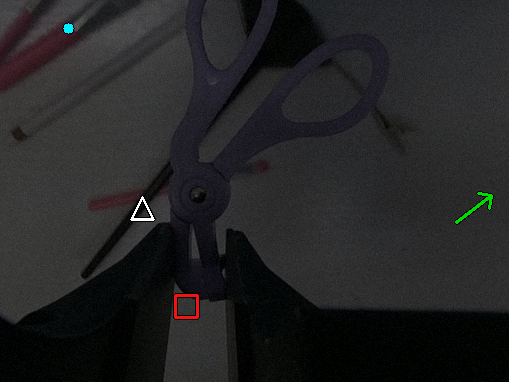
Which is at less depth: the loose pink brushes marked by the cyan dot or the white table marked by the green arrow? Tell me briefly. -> The loose pink brushes is in front.
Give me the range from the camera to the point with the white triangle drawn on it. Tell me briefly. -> Maybe 25 centimetres.
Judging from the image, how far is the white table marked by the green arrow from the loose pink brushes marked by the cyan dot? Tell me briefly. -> Around 25 centimetres.
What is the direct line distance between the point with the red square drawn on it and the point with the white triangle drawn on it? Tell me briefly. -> They're about 7 centimetres apart.
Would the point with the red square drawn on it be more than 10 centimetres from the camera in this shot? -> yes
